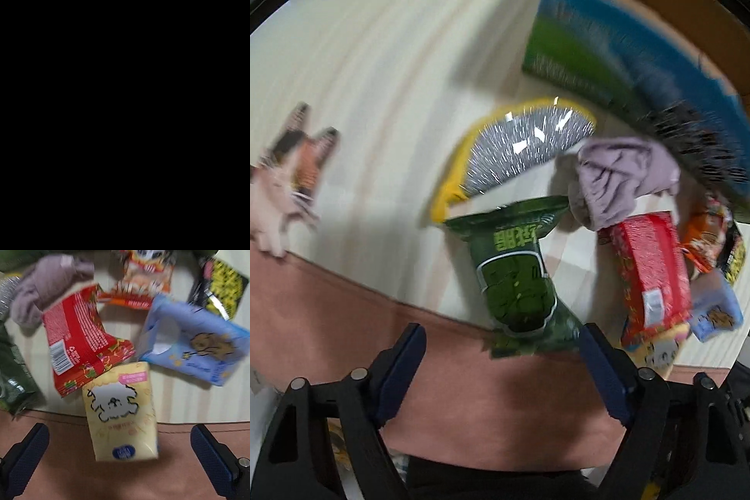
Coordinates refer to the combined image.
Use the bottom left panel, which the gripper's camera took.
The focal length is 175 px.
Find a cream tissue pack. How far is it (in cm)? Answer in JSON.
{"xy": [123, 412], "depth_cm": 15.0}
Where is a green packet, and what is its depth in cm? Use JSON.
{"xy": [8, 373], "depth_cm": 16.9}
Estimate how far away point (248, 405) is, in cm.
17.0
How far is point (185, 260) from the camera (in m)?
0.170
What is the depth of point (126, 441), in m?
0.150
